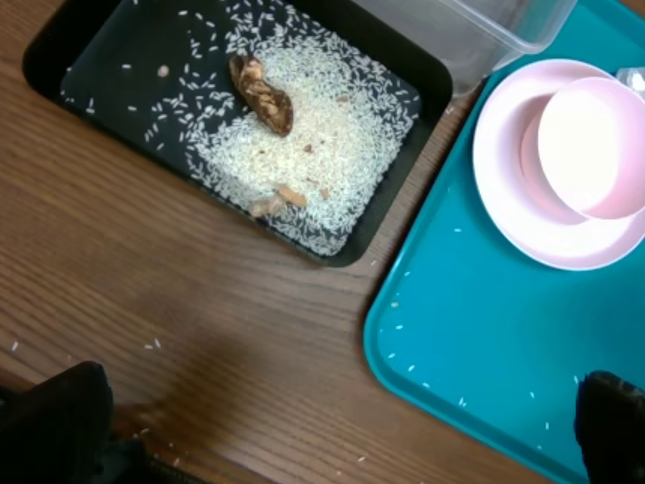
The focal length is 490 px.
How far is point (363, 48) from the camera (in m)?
0.409
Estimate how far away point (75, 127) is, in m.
0.361
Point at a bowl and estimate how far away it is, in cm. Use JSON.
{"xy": [600, 133], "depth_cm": 43.2}
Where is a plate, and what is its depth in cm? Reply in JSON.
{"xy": [573, 245], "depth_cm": 41.9}
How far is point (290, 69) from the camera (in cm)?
39.6
